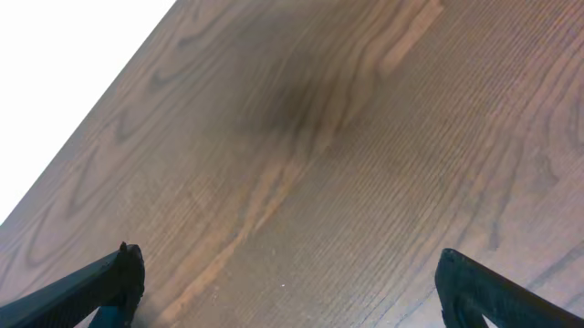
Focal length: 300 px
In the depth comparison of pixel 213,42 and pixel 567,66, the closer one is pixel 567,66.
Going straight from pixel 355,17 to pixel 213,42 covers 8 in.
Comparing pixel 106,236 with pixel 463,267, the nearer to the camera is pixel 463,267.
Straight-line distance, pixel 82,113 to pixel 167,226: 10 in.
